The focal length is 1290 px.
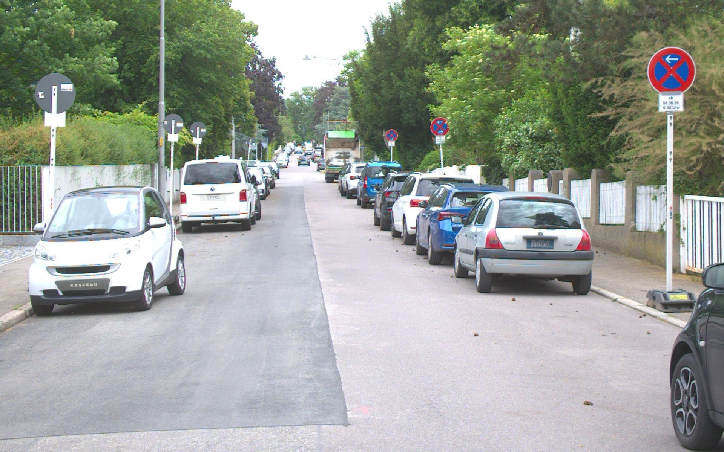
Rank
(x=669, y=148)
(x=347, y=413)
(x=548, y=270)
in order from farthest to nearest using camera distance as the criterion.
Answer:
1. (x=669, y=148)
2. (x=548, y=270)
3. (x=347, y=413)

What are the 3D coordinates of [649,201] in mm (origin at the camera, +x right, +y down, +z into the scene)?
(5356, -366, 23833)

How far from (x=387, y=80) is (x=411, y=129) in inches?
168

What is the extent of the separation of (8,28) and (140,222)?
79.0ft

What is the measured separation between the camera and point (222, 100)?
59125mm

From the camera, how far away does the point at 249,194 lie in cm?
3444

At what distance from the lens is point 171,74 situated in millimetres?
52293

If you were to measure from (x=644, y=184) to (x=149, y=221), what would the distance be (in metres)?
10.8

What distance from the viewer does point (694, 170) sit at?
2113cm

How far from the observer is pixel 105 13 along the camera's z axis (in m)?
50.8

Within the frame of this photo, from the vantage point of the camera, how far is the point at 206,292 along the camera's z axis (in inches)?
718

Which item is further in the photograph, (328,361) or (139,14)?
(139,14)

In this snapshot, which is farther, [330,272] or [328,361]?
[330,272]

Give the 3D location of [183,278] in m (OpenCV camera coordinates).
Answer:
(-2.39, 0.77, 17.53)

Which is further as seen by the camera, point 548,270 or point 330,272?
point 330,272

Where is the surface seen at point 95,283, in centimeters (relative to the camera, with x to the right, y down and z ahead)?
(-324, 76, 1584)

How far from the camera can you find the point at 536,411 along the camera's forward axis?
9111 mm

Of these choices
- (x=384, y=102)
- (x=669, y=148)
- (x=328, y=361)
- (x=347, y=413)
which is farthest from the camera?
(x=384, y=102)

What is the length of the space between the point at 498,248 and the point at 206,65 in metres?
36.7

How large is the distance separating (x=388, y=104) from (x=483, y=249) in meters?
56.7

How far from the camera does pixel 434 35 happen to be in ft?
197

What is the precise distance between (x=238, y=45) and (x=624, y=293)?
123 ft

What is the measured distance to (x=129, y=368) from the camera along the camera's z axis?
11.1 meters
